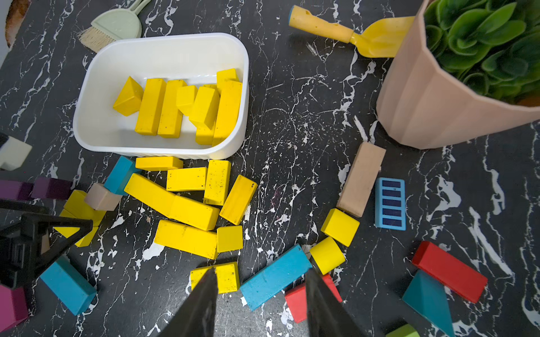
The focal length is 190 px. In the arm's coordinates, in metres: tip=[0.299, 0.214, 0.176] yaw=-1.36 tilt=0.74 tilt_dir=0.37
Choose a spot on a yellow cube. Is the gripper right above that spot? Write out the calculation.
Yellow cube: at (340, 227)
Where the gripper would land: (281, 245)
Offset right in the picture ≈ 0.070 m
Offset up in the picture ≈ 0.022 m
Picture right, in the arm's axes = (cos(yaw), sin(yaw)) = (cos(-1.36), sin(-1.36)) = (0.209, -0.978)
Picture up, in the arm's axes = (-sin(yaw), cos(yaw)) = (0.978, 0.209)
Move = offset right * picture right + offset up * picture up = 0.070 * (0.209, -0.978) + 0.022 * (0.978, 0.209) = (0.036, -0.064) m
New position = tip + move = (0.299, 0.214) + (0.036, -0.064) = (0.335, 0.150) m
Distance to move = sqrt(0.036^2 + (-0.064)^2) = 0.073 m
Lined up (within 0.02 m)? 0.073 >= 0.02, so no
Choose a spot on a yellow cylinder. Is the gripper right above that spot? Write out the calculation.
Yellow cylinder: at (327, 255)
Where the gripper would land: (281, 245)
Offset right in the picture ≈ 0.055 m
Offset up in the picture ≈ -0.007 m
Picture right, in the arm's axes = (cos(yaw), sin(yaw)) = (cos(-1.36), sin(-1.36)) = (0.209, -0.978)
Picture up, in the arm's axes = (-sin(yaw), cos(yaw)) = (0.978, 0.209)
Move = offset right * picture right + offset up * picture up = 0.055 * (0.209, -0.978) + (-0.007) * (0.978, 0.209) = (0.005, -0.055) m
New position = tip + move = (0.299, 0.214) + (0.005, -0.055) = (0.304, 0.159) m
Distance to move = sqrt(0.005^2 + (-0.055)^2) = 0.055 m
Lined up (within 0.02 m)? 0.055 >= 0.02, so no
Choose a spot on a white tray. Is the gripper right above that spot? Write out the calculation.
White tray: at (164, 43)
Where the gripper would land: (281, 245)
Offset right in the picture ≈ -0.161 m
Offset up in the picture ≈ 0.264 m
Picture right, in the arm's axes = (cos(yaw), sin(yaw)) = (cos(-1.36), sin(-1.36)) = (0.209, -0.978)
Picture up, in the arm's axes = (-sin(yaw), cos(yaw)) = (0.978, 0.209)
Move = offset right * picture right + offset up * picture up = -0.161 * (0.209, -0.978) + 0.264 * (0.978, 0.209) = (0.225, 0.213) m
New position = tip + move = (0.299, 0.214) + (0.225, 0.213) = (0.524, 0.427) m
Distance to move = sqrt(0.225^2 + 0.213^2) = 0.310 m
Lined up (within 0.02 m)? 0.310 >= 0.02, so no
